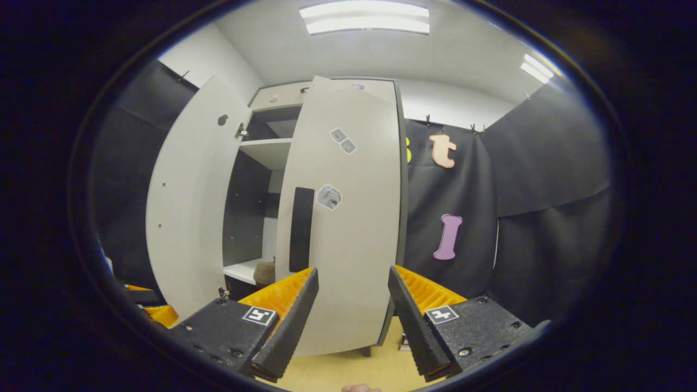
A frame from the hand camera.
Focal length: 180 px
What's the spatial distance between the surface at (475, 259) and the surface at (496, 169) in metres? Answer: 0.654 m
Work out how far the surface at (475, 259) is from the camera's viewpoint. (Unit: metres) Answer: 0.785 m
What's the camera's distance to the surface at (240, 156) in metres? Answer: 0.484 m
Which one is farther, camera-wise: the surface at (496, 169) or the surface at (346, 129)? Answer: The surface at (496, 169)
